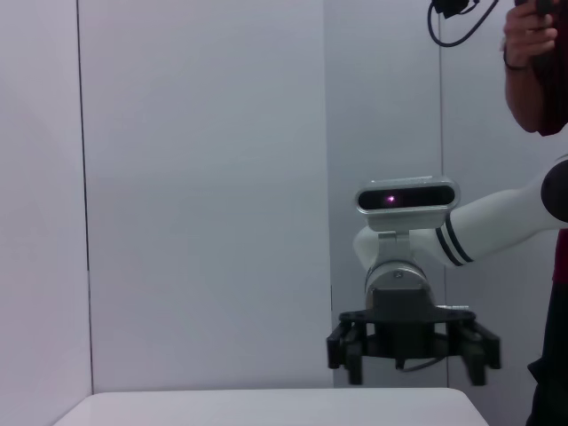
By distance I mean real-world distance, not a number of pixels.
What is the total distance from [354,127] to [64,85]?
79.2 centimetres

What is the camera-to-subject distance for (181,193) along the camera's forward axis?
861 millimetres

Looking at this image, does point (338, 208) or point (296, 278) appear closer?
point (296, 278)

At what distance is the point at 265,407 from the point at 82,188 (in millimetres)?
434

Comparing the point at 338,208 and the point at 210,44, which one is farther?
the point at 338,208

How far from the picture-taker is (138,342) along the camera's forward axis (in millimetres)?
881

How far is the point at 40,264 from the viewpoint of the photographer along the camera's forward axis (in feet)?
2.357

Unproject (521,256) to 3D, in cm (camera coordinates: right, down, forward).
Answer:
(62.4, 10.5, 140.0)

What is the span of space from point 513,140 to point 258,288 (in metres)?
0.883

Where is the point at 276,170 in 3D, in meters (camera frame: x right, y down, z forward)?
(-0.003, -0.071, 0.858)

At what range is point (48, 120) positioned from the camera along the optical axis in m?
0.749

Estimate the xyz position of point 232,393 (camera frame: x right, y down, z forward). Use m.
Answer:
(-0.071, 0.280, 0.852)

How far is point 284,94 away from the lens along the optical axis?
2.787 feet

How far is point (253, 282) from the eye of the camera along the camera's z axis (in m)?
0.875

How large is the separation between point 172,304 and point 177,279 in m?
0.043

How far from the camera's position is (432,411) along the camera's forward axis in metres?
0.749

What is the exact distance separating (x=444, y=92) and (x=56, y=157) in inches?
39.06

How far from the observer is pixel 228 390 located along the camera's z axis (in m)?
0.863

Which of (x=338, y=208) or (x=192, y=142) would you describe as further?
(x=338, y=208)

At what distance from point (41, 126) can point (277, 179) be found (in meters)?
0.346

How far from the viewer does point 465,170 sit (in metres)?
1.414
